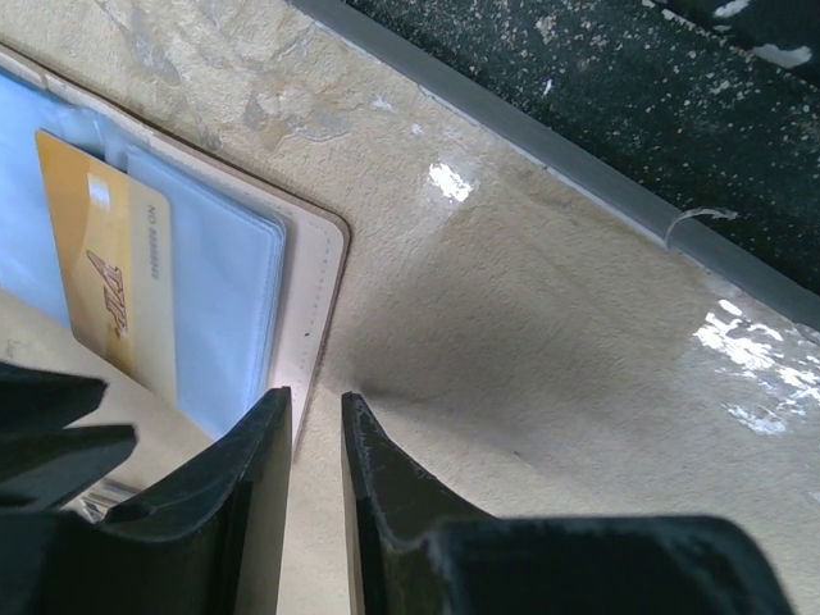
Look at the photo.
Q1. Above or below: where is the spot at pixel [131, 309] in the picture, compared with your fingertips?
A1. above

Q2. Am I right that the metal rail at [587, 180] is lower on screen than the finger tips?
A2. no

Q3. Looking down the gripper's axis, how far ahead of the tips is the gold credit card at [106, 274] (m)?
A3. about 0.047 m

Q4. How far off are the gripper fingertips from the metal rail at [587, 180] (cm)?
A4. about 8.6 cm

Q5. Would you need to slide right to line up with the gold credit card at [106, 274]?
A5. no

